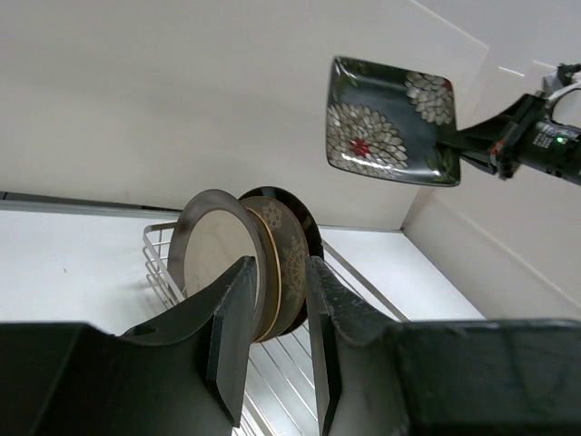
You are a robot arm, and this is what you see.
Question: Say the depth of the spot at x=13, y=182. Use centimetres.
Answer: Roughly 62.4 cm from the viewpoint.

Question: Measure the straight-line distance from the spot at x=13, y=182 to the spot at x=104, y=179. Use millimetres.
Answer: It's about 146 mm.

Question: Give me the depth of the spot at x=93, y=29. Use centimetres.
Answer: It's about 54.5 cm away.

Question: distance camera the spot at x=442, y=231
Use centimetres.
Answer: Maybe 103.2 cm.

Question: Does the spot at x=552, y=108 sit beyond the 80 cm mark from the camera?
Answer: no

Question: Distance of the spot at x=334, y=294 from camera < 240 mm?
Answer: yes

